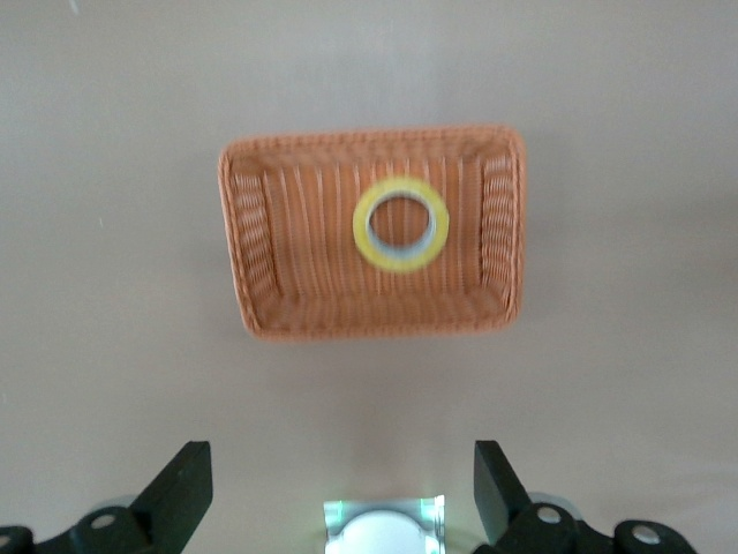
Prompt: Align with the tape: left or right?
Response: right

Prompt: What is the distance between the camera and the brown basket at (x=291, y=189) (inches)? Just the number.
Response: 22.0

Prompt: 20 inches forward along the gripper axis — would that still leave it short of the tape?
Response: Nope.

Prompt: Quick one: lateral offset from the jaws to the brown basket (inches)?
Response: 3.6 to the left

